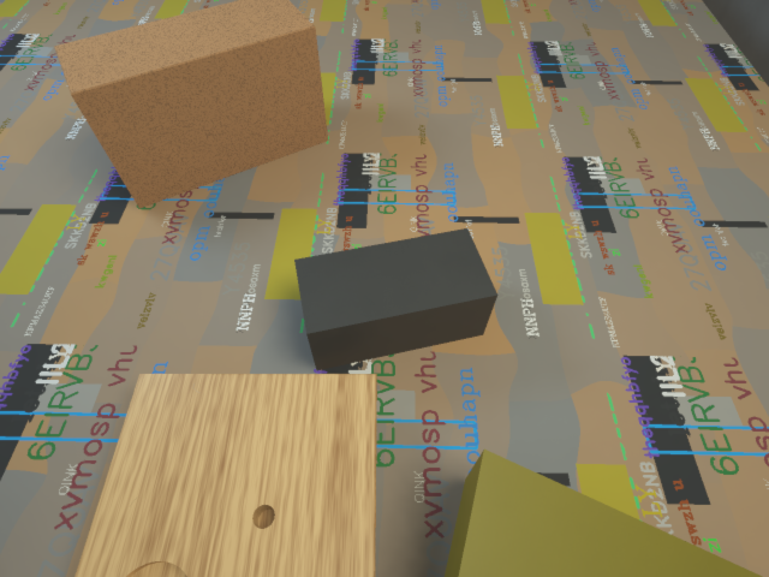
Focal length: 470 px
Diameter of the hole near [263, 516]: 10 millimetres
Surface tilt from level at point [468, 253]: 0 deg
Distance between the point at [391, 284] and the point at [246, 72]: 193 millimetres
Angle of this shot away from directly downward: 35 deg
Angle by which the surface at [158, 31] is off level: 0 deg
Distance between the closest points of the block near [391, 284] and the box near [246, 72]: 145 millimetres
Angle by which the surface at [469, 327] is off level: 90 deg
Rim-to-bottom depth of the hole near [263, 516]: 12 millimetres
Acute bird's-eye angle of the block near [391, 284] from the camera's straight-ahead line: 76 deg
